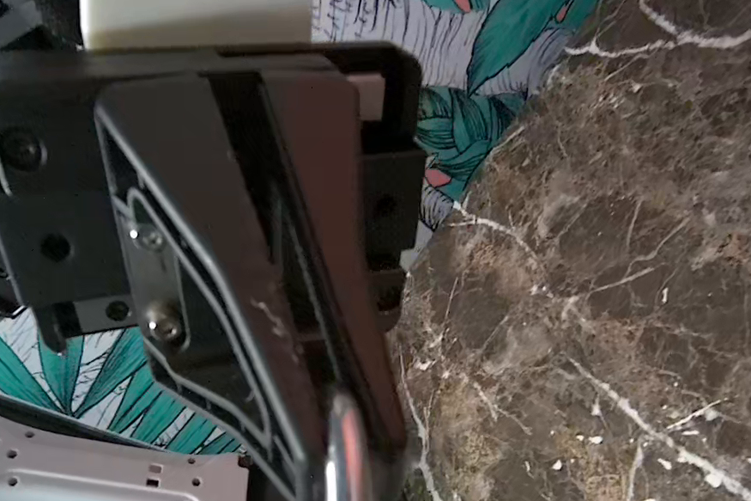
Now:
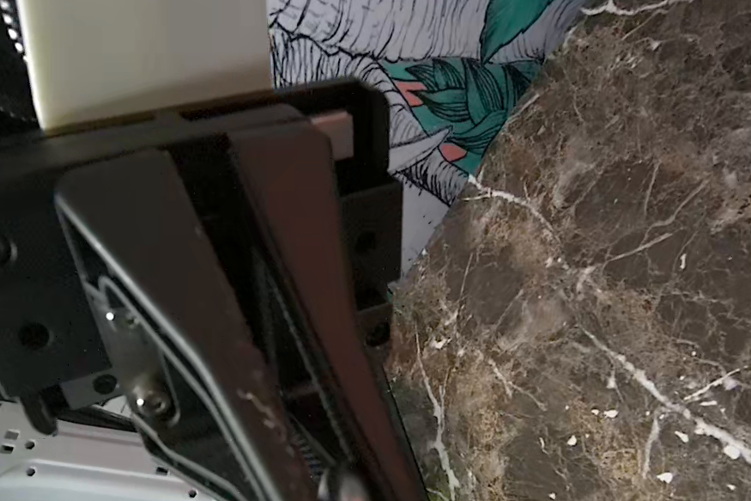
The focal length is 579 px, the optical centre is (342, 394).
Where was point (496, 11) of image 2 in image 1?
[483, 45]
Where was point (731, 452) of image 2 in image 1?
[713, 480]
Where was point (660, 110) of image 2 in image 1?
[642, 149]
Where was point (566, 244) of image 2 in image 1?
[550, 273]
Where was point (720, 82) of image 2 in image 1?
[699, 126]
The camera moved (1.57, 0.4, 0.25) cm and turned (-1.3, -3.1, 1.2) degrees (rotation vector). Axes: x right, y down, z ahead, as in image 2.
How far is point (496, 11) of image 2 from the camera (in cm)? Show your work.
In image 1: (483, 45)
Lens distortion: small, but non-square pixels can throw off triangulation
Depth by eye ≈ 56.7 cm
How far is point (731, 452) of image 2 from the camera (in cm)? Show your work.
In image 1: (713, 480)
Lens distortion: small
With the camera's turn undone = (713, 480) rotated by (1.3, 3.1, -1.2) degrees = (759, 461)
Disparity in x = 759 − 731 = 28 px
Pixels from centre = 759 − 342 = 417 px
Depth = (focal length × move right − pixels from centre × move ahead) / disparity = (579 × 1.57 − 417 × 0.25) / 28 = (909.03 − 104.25) / 28 = 804.78 / 28 = 28.7 cm
